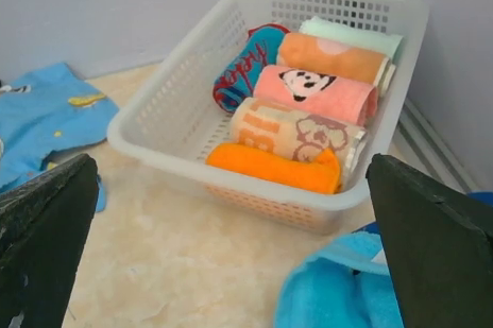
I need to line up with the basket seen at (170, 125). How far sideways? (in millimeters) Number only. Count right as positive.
-83
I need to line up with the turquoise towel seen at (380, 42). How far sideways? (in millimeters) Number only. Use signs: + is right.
165
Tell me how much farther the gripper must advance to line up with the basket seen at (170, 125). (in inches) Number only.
9.2
